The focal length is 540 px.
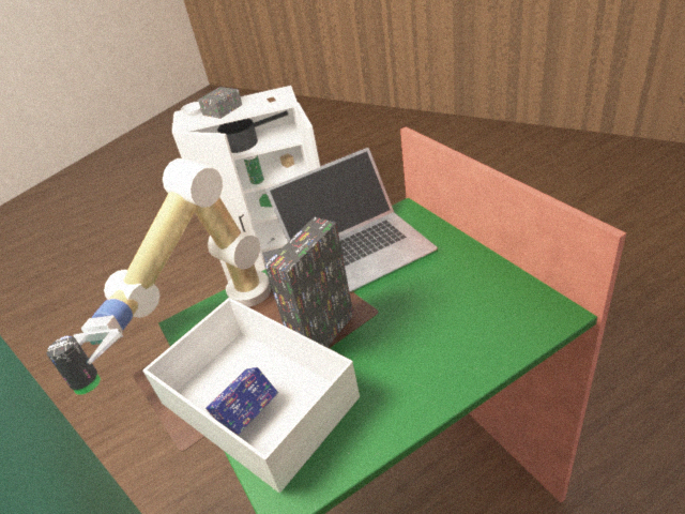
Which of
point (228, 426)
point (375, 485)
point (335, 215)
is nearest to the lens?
point (228, 426)

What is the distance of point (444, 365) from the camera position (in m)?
1.209

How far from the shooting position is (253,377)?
1135 millimetres

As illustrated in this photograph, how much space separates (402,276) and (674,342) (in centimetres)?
144.3

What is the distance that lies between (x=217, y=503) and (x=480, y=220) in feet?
4.551

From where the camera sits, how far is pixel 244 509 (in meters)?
1.925

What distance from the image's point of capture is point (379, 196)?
1.658 metres

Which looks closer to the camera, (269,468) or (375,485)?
(269,468)

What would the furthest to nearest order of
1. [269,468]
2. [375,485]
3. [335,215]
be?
[375,485] > [335,215] > [269,468]

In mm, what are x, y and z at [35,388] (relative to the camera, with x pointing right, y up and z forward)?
(-760, -325, 1317)

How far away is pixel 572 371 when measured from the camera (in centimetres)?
142.8

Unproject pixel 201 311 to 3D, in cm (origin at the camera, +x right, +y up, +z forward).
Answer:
(-38.7, -14.8, 146.8)

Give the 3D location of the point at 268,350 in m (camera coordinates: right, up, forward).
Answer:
(-0.182, -0.229, 1.313)

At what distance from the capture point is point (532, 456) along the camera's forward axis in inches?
71.52

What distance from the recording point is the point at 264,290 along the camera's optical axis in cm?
144.8

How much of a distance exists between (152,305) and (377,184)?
0.748 m

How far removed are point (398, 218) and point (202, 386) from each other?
0.757 meters

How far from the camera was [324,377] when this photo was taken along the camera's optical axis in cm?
121.5

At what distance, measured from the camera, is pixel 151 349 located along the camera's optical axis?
8.588ft

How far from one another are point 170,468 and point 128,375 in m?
0.595

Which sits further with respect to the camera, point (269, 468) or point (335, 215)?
point (335, 215)

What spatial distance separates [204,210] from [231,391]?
1.378 ft
